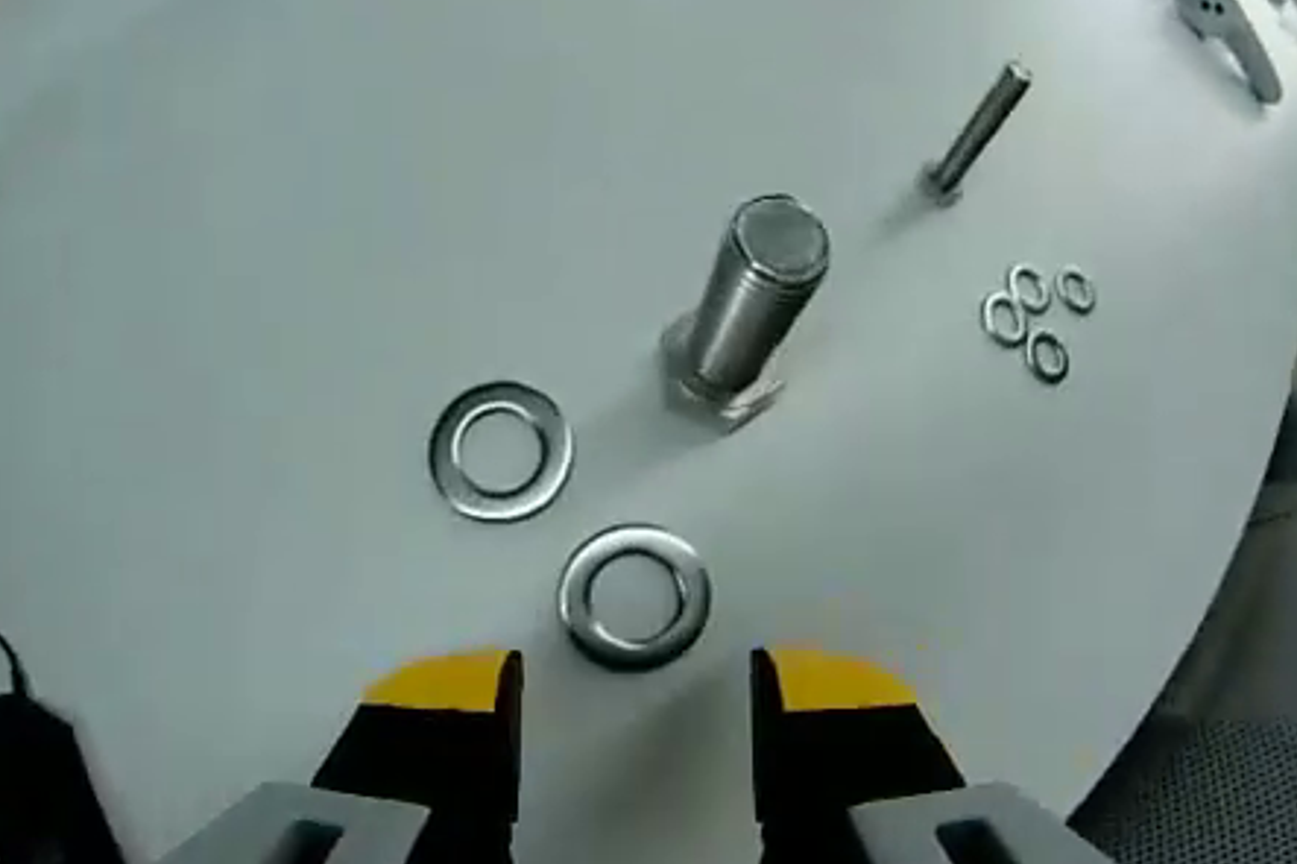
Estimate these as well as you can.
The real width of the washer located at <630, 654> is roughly 36 millimeters.
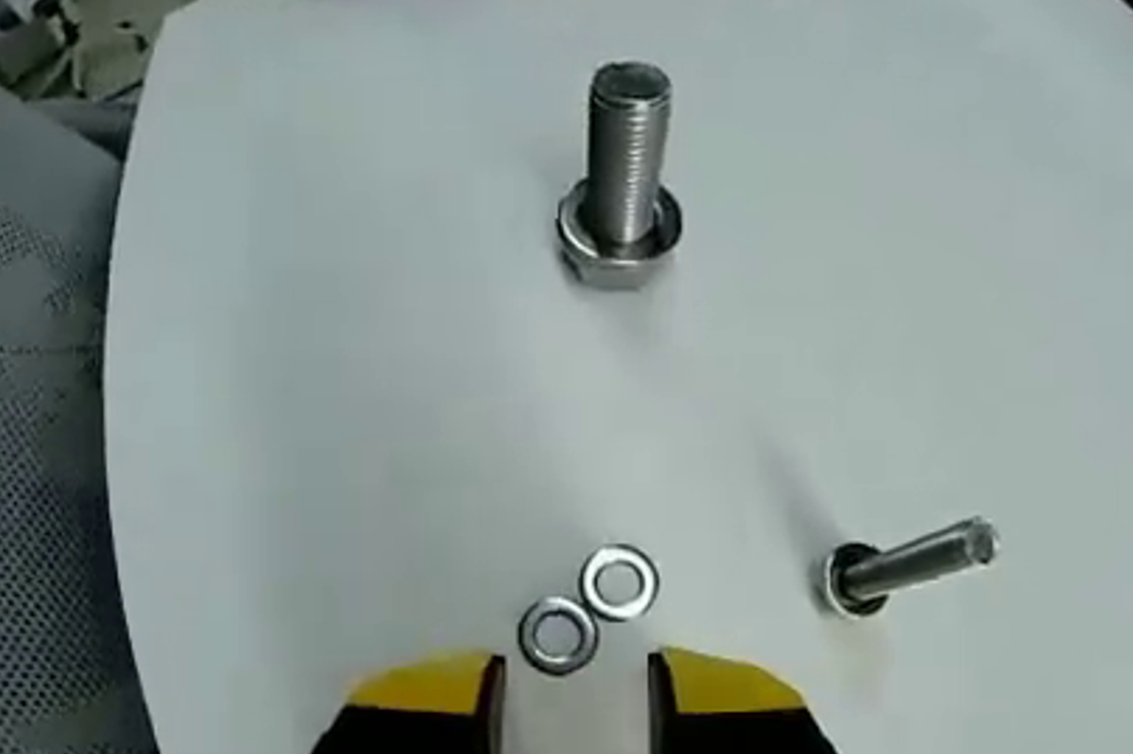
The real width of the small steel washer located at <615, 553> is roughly 19 millimeters.
